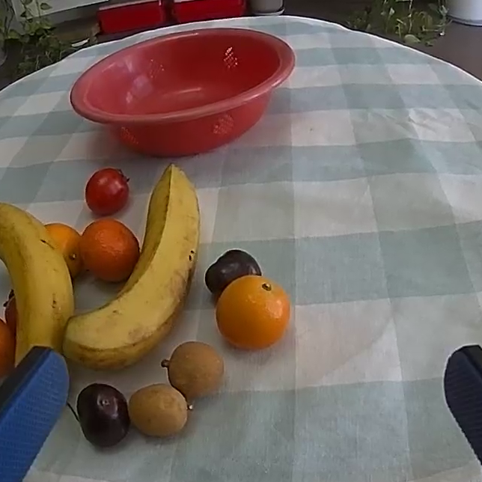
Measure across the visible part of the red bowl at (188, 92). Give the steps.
Real size ≈ 15.5 cm
Edges: (85, 118), (293, 66)
Size in the image = √((293 − 85)² + (118 − 66)²) = 214 px
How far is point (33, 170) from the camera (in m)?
0.353
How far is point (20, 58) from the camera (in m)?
2.081
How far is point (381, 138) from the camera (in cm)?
33.4
